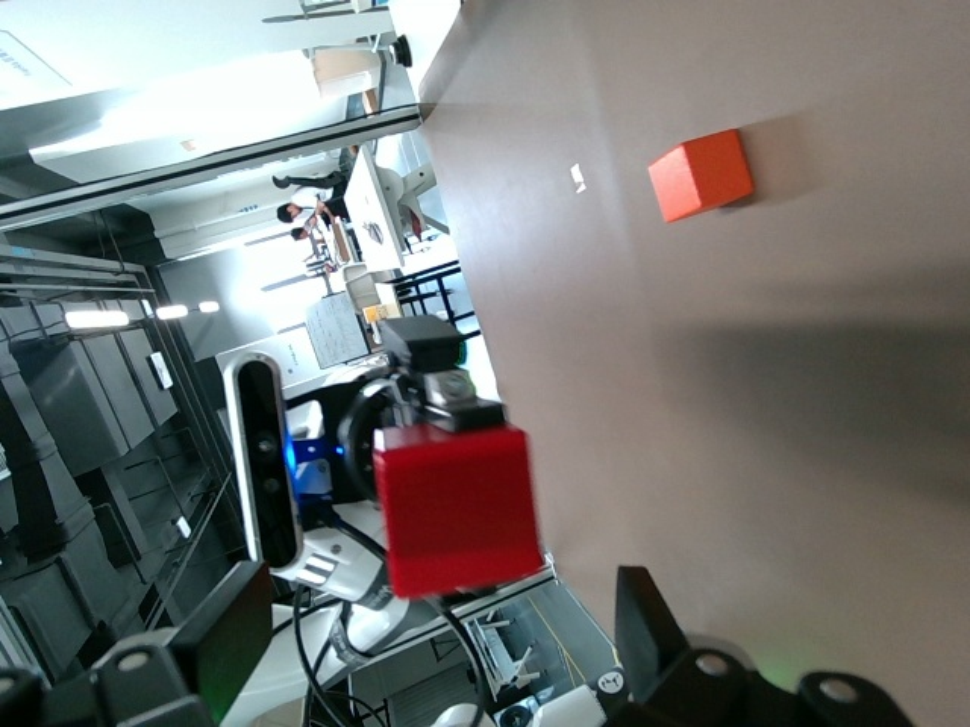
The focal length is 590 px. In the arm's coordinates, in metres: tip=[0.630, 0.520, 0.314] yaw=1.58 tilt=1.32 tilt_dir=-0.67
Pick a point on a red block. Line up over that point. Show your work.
Red block: at (455, 508)
Where the gripper would land: right of the image
Gap right in the image ~ -0.026 m
Gap up in the image ~ -0.018 m
Image right, in the arm's axes = (cos(yaw), sin(yaw)) = (cos(1.58), sin(1.58)) = (-0.009, 1.000)
Image up, in the arm's axes = (-sin(yaw), cos(yaw)) = (-1.000, -0.009)
Move = gap right * image right + gap up * image up = -0.026 * (-0.009, 1.000) + (-0.018) * (-1.000, -0.009) = (0.018, -0.026) m
Target = tip + move = (0.630, 0.520) + (0.018, -0.026) = (0.648, 0.494) m
Distance to move = sqrt(0.018**2 + (-0.026)**2) = 0.032 m
Already lined up (within 0.02 m)? 0.032 >= 0.02, so no
